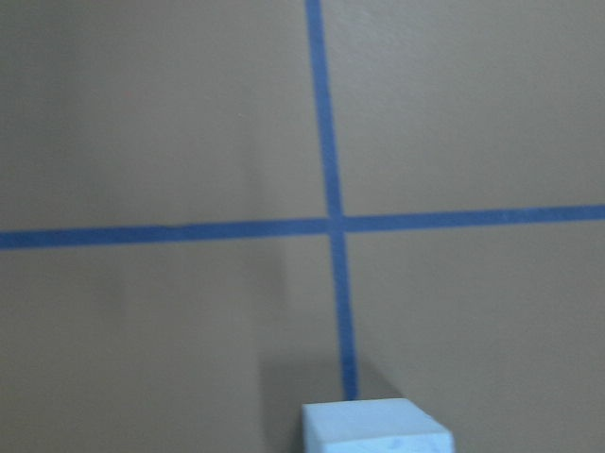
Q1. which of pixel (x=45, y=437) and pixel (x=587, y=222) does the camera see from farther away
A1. Pixel (x=587, y=222).

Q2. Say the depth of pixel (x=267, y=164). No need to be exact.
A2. About 0.26 m.

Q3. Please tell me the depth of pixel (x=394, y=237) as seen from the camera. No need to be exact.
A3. About 0.26 m.

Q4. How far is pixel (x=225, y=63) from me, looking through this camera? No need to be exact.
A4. About 0.26 m.

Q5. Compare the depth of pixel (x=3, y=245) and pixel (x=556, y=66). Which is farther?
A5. Pixel (x=556, y=66).

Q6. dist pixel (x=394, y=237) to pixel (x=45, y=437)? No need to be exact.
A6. About 0.22 m.

